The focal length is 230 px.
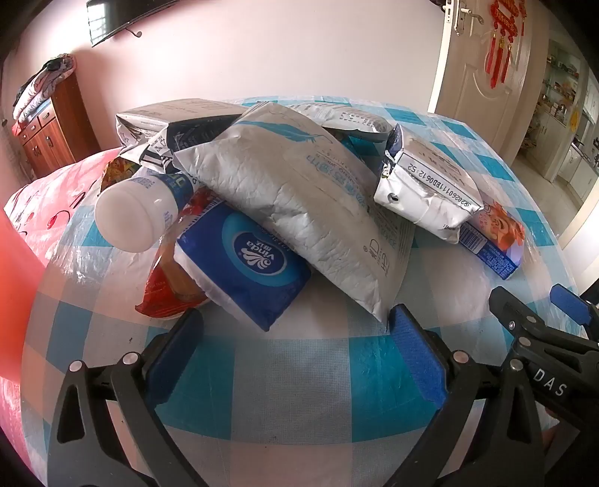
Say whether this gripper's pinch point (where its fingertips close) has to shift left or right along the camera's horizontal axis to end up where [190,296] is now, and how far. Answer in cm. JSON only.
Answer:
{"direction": "left", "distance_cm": 5.4}

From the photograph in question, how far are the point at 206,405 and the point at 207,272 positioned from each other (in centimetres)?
6.8

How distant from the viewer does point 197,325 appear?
0.327 feet

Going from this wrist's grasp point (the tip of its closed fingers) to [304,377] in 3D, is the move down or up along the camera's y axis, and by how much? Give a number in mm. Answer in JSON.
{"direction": "down", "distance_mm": 28}

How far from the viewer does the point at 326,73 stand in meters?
0.997

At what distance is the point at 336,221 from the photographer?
0.311ft

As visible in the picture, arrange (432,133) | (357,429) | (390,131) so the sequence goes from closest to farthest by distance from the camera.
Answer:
(357,429) < (390,131) < (432,133)

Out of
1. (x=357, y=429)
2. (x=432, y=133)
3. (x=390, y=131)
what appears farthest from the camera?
(x=432, y=133)

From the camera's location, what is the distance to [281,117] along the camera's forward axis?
0.121 m

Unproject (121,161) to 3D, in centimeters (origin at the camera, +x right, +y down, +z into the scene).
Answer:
(-16.7, -7.9, 16.1)

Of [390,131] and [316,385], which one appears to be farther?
[390,131]

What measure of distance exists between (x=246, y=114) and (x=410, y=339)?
0.142m

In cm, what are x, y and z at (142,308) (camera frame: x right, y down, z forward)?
(-8.1, 3.4, 9.8)

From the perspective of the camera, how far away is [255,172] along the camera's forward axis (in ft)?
0.295

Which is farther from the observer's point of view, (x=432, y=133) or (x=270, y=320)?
(x=432, y=133)

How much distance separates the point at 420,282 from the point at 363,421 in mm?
86

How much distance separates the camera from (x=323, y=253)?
0.096m

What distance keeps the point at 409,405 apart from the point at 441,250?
105 mm

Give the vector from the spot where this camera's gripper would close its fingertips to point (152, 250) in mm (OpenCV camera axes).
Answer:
(-101, -31, 10)

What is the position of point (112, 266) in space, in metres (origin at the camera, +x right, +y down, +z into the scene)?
(-0.138, 0.017, 0.131)

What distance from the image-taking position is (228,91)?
1.094 m

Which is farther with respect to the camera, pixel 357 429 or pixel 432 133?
pixel 432 133

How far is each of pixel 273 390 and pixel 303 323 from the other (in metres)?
0.038

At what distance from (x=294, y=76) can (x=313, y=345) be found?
4.409 feet

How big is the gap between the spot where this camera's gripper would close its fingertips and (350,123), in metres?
0.138

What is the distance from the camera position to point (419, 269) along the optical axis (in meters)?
0.130

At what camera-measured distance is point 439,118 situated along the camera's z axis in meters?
0.304
